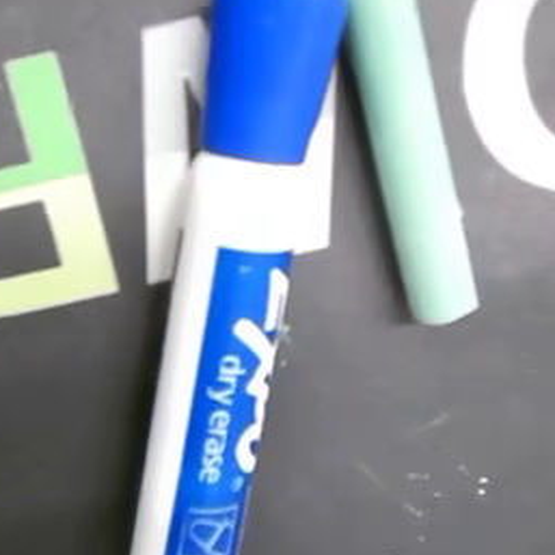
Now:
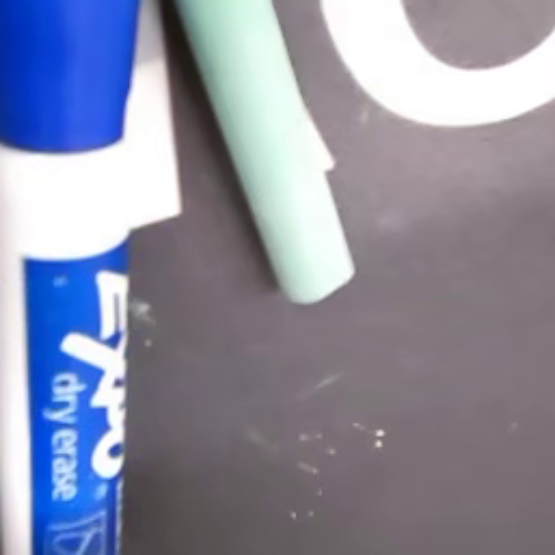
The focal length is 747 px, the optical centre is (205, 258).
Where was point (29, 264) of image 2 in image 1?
[221, 252]
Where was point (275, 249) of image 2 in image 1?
[412, 276]
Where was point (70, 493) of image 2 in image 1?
[214, 477]
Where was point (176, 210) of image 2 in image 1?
[327, 243]
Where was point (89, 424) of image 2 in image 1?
[241, 410]
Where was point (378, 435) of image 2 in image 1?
[482, 482]
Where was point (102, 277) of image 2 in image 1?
[274, 274]
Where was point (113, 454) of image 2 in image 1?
[252, 449]
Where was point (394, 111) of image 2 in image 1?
[516, 174]
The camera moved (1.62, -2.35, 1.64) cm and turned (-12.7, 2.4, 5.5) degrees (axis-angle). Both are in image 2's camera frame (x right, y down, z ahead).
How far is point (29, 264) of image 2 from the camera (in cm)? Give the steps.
Match in image 1: (221, 252)
Lens distortion: small
Corrected for the turn = (221, 252) rotated by (12.7, -2.4, -5.5) degrees = (181, 84)
Shift in y = 84 − 264 = -180 px
Pixels from centre = 84 − 258 = -174 px
Depth = (focal length × move down − pixels from centre × move ahead) / shift = (747 × (-2.35) − (-174) × 1.64) / (-180) = (-1755.45 − (-285.36)) / (-180) = -1470.09 / (-180) = 8.2 cm
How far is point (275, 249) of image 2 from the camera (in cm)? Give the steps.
Match in image 1: (412, 276)
Lens distortion: small
Corrected for the turn = (412, 276) rotated by (12.7, -2.4, -5.5) degrees = (376, 91)
Shift in y = 91 − 249 = -158 px
Pixels from centre = 91 − 258 = -167 px
Depth = (focal length × move down − pixels from centre × move ahead) / shift = (747 × (-2.35) − (-167) × 1.64) / (-158) = (-1755.45 − (-273.88)) / (-158) = -1481.57 / (-158) = 9.4 cm
